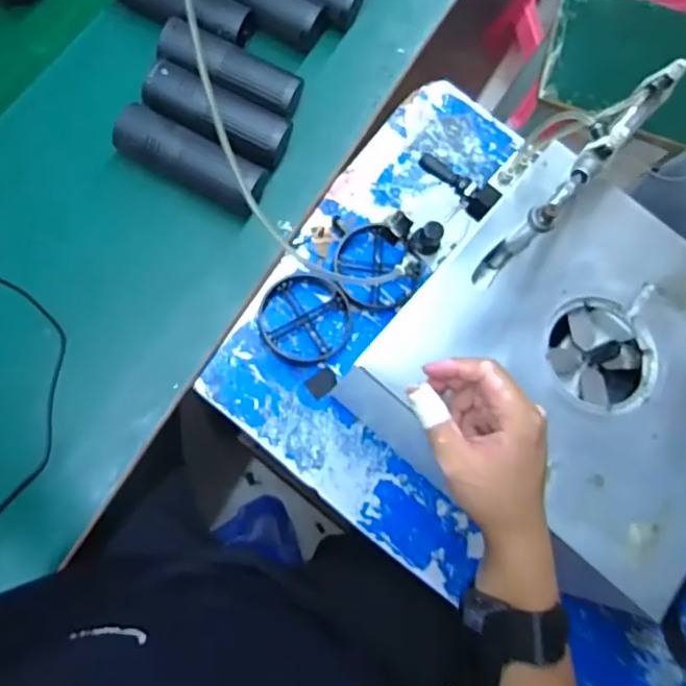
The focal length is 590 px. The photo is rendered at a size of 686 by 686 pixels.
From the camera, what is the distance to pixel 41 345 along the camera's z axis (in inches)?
23.80

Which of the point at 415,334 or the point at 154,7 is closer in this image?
the point at 415,334

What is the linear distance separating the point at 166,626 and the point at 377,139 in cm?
58.0

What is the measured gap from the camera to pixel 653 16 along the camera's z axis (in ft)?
3.18

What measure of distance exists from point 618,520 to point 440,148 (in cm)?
46.7

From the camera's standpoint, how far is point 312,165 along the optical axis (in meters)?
0.70

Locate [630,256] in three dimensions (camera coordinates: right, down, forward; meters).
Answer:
(0.262, -0.079, 0.559)

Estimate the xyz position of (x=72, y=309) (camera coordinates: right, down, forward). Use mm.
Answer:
(-283, -35, 604)

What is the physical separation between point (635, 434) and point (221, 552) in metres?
0.41

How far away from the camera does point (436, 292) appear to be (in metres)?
0.53

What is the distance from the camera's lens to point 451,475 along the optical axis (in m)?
0.43

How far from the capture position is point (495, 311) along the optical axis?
0.53m

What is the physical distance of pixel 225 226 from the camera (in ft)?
2.20

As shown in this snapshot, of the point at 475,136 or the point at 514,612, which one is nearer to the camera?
the point at 514,612

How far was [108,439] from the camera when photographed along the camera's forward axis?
0.61 m

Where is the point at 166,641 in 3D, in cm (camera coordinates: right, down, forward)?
(-10.4, 17.5, 35.0)

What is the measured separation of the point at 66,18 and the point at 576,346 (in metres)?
0.75

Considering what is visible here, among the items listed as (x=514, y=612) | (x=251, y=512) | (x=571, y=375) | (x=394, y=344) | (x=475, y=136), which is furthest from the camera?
(x=251, y=512)

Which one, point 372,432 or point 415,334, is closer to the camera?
point 415,334

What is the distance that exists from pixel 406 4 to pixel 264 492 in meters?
0.95

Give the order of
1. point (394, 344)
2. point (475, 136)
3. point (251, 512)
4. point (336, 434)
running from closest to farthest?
point (394, 344)
point (336, 434)
point (475, 136)
point (251, 512)

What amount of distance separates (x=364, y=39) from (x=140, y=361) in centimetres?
50.0

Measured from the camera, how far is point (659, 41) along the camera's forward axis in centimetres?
96.4
